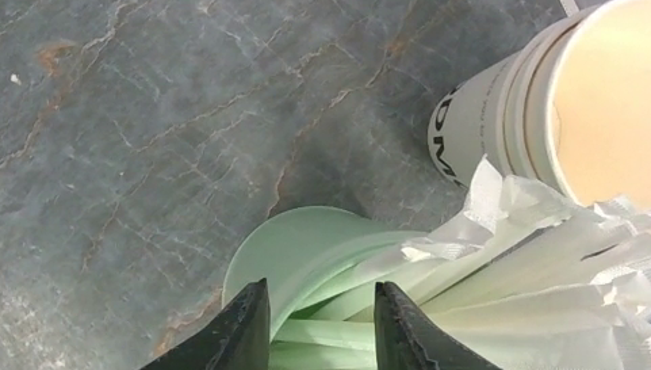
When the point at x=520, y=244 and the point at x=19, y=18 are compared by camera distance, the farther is the point at x=19, y=18.
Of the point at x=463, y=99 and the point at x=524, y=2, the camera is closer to the point at x=463, y=99.
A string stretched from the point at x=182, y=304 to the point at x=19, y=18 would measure 166 mm.
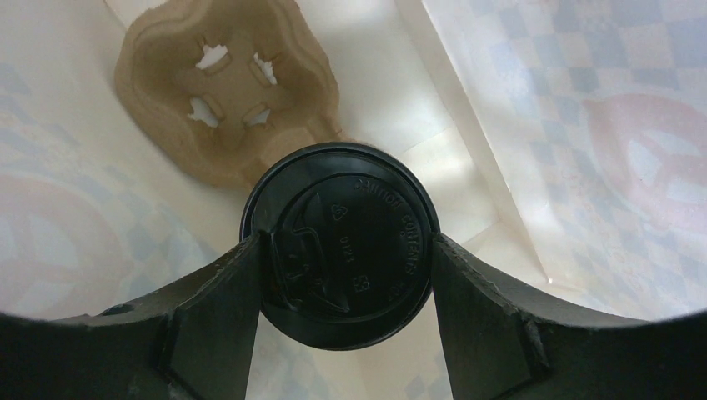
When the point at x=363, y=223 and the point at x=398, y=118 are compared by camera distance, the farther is the point at x=398, y=118.
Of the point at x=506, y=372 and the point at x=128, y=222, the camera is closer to the point at x=506, y=372.
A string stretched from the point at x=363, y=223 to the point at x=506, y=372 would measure 77 mm.
